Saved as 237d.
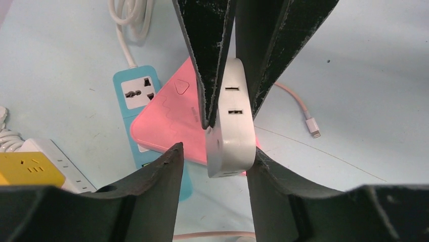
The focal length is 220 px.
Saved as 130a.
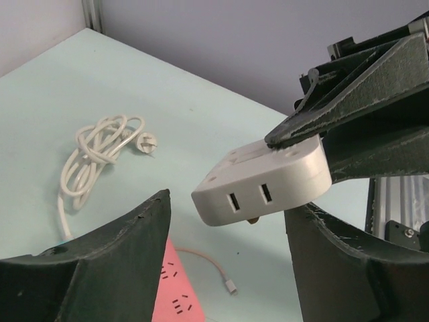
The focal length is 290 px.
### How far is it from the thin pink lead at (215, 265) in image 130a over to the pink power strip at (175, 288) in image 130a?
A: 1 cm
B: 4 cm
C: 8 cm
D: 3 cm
C: 8 cm

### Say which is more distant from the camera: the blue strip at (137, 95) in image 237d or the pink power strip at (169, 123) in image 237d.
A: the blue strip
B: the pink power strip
A: the blue strip

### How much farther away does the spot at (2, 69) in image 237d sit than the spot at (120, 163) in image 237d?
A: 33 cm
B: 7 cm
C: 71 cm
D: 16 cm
B: 7 cm

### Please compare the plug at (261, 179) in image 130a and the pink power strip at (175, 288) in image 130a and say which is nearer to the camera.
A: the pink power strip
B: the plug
B: the plug

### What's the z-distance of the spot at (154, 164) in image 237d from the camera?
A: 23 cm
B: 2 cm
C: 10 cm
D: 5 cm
C: 10 cm

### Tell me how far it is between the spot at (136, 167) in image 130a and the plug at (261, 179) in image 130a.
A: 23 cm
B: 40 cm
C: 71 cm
B: 40 cm

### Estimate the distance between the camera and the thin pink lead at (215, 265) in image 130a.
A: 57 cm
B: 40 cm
B: 40 cm

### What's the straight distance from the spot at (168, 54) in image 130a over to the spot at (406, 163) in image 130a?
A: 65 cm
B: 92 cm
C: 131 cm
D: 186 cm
A: 65 cm

